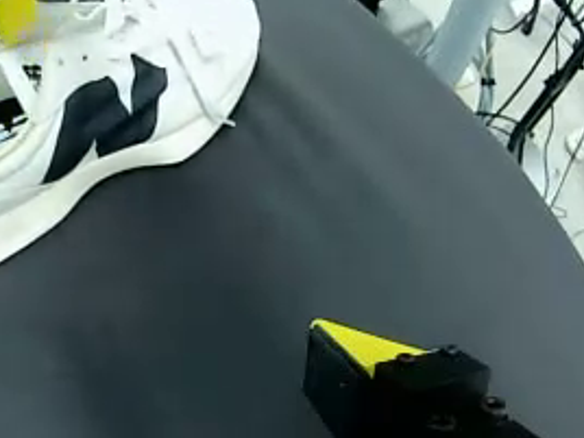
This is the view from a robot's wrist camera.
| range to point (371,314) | 11 inches |
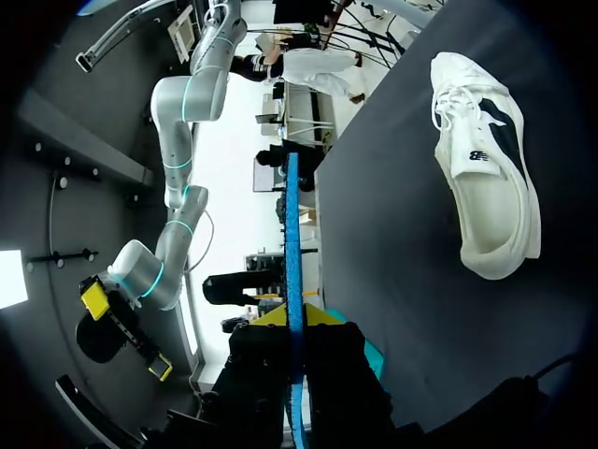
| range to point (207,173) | 124 inches |
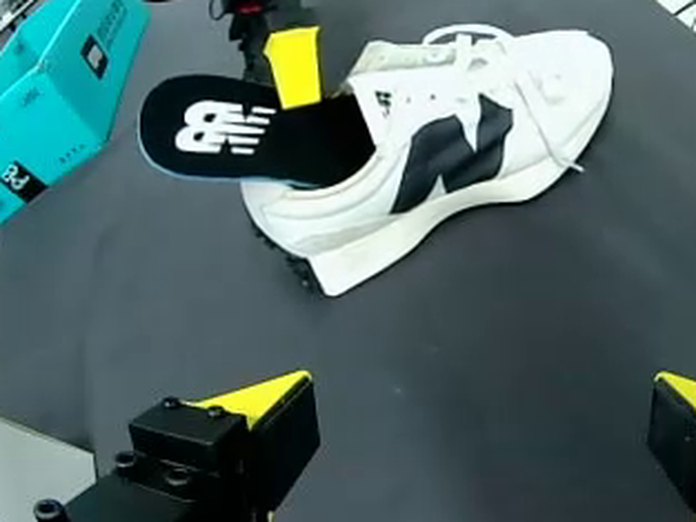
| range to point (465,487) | 10 inches |
